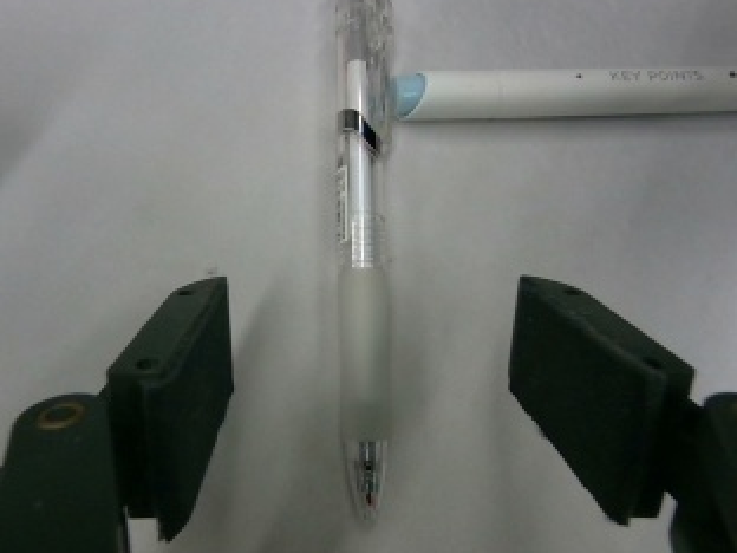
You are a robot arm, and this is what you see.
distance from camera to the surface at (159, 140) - 13.3cm
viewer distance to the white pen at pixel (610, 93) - 14.8cm
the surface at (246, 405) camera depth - 11.8cm
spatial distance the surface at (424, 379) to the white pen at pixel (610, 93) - 9.6cm
